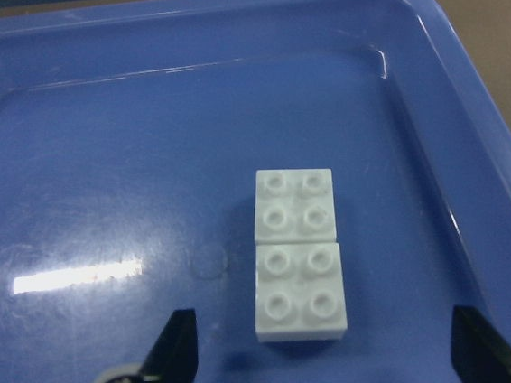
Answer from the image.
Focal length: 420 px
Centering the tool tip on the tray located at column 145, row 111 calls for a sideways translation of 8.8 centimeters left.
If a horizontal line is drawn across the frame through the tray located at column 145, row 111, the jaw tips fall below it.
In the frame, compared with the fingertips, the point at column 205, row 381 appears lower.
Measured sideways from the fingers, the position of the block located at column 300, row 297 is 0.8 centimeters left.
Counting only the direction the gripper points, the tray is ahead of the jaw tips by 7.0 centimeters.
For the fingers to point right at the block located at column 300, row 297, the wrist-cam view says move up.
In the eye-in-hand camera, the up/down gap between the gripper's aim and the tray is 7.9 centimeters up.
